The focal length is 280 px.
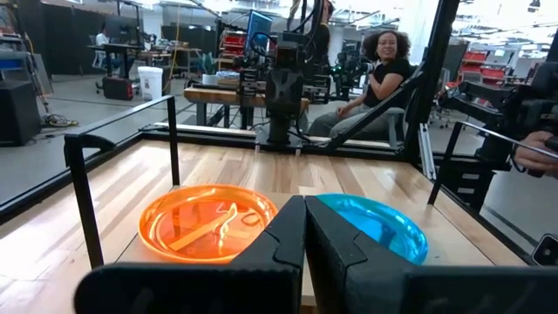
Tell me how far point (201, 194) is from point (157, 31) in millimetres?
4952

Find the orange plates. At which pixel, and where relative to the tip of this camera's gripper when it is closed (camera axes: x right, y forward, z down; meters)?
(209,221), offset (-0.097, 0.235, 0.057)

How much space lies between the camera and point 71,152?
0.202m

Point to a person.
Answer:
(383,64)

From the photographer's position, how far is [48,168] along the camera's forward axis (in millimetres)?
2289

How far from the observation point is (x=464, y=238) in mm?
376

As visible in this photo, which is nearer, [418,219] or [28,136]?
[418,219]

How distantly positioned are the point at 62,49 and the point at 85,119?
6.631 feet

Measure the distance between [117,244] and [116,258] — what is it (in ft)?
0.096

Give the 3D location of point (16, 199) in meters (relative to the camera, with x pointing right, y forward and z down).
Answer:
(-0.383, 0.404, 0.057)

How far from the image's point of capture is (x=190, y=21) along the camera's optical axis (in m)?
4.330

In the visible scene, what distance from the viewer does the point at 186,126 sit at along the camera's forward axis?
34.47 inches

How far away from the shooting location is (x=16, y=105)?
2638 mm

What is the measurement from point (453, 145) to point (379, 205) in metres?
0.150

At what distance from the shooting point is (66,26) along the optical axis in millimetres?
4416

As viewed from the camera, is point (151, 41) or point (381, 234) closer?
point (381, 234)

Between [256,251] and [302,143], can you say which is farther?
[302,143]

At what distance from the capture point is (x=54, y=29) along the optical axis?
172.69 inches

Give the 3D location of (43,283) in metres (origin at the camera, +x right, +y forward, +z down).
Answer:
(-0.251, 0.295, 0.130)
